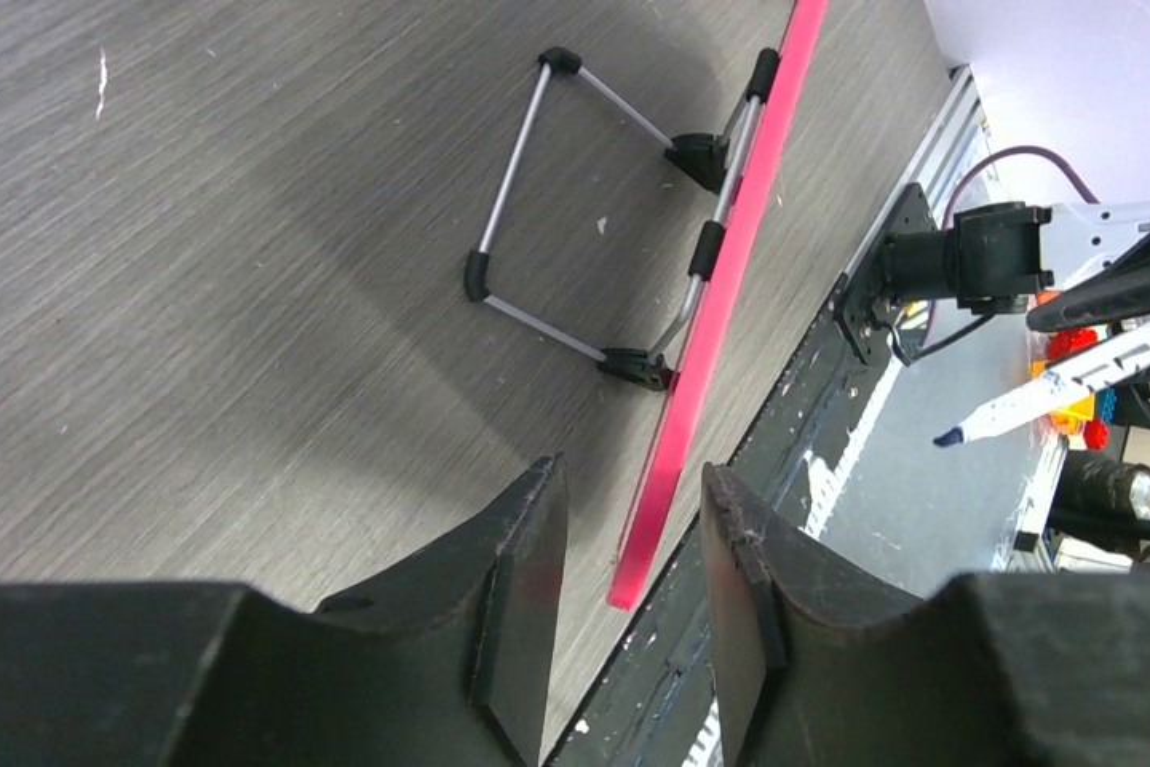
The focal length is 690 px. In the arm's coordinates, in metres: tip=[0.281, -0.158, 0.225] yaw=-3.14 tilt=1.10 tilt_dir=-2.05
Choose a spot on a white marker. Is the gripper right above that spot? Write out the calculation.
White marker: at (1147, 344)
Where the gripper would land: (316, 439)
Gap right in the image ≈ 0.112 m
Gap up in the image ≈ 0.030 m
Image right, in the arm's axes = (cos(yaw), sin(yaw)) = (cos(-3.14), sin(-3.14)) = (-1.000, -0.002)
Image up, in the arm's axes = (-sin(yaw), cos(yaw)) = (0.002, -1.000)
Move = gap right · image right + gap up · image up = 0.112 · (-1.000, -0.002) + 0.030 · (0.002, -1.000) = (-0.112, -0.030) m
Goal = tip + move = (0.281, -0.158) + (-0.112, -0.030) = (0.169, -0.188) m
Length of the move = √((-0.112)² + (-0.030)²) = 0.116 m
Lined up (within 0.02 m)? 0.116 ≥ 0.02, so no
